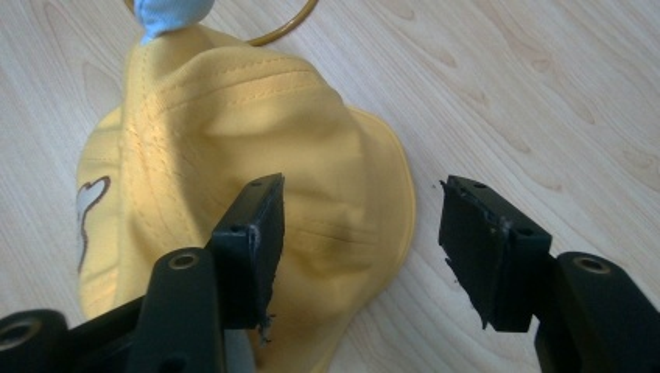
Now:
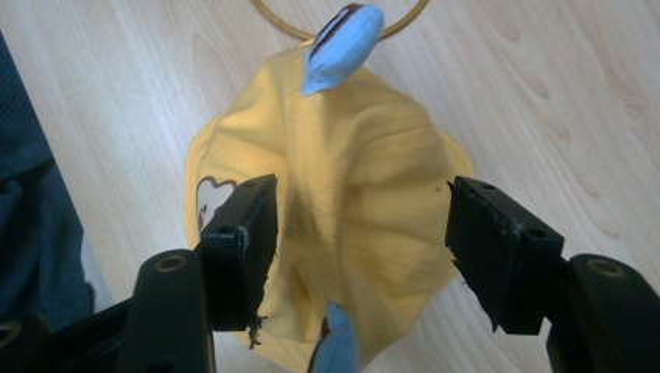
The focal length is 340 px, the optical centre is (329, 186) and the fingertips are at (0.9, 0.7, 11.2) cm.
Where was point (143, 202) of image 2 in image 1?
[35, 246]
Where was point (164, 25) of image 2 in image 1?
[49, 58]
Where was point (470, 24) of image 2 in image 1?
[365, 10]
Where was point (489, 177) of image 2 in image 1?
[416, 151]
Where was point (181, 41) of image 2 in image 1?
[69, 70]
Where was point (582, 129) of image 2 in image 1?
[497, 90]
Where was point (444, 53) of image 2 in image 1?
[344, 41]
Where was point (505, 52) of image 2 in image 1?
[404, 30]
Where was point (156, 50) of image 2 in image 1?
[42, 83]
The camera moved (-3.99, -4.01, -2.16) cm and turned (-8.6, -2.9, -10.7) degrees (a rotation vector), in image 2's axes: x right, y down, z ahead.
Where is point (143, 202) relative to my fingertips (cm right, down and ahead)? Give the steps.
Same point in image 1: (35, 246)
Lens distortion: small
Without the rotation = (35, 246) rotated by (8.6, 2.9, 10.7) degrees = (64, 142)
Parallax in x = 64 - 143 = -79 px
Pixels from centre = 64 - 329 = -265 px
Depth = (focal length × move right - pixels from centre × move ahead) / parallax = (340 × (-3.99) - (-265) × (-2.16)) / (-79) = (-1356.6 - 572.4) / (-79) = -1929 / (-79) = 24.4 cm
Right of the camera = (x - centre x) × depth / focal length = (143 - 329) × 24.4 / 340 = -13.3 cm
Down from the camera = (y - centre y) × depth / focal length = (202 - 186) × 24.4 / 340 = 1.1 cm
Offset = (right, down, depth) - fingertips = (-13.3, 1.1, 24.4) - (0.9, 0.7, 11.2) = (-14.2, 0.4, 13.2) cm
Between the fingers? no
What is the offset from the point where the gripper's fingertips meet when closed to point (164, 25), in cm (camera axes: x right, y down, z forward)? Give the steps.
Same point in image 1: (49, 58)
Lens distortion: small
Without the rotation = (49, 58) rotated by (8.6, 2.9, 10.7) degrees = (89, -50)
Parallax in x = 89 - 164 = -75 px
Pixels from centre = 89 - 329 = -240 px
Depth = (focal length × move right - pixels from centre × move ahead) / parallax = (340 × (-3.99) - (-240) × (-2.16)) / (-75) = (-1356.6 - 518.4) / (-75) = -1875 / (-75) = 25.0 cm
Right of the camera ≈ -12.3 cm
Down from the camera ≈ -12.0 cm
Offset = (right, down, depth) - fingertips = (-12.3, -12.0, 25.0) - (0.9, 0.7, 11.2) = (-13.2, -12.7, 13.8) cm
Between the fingers? no
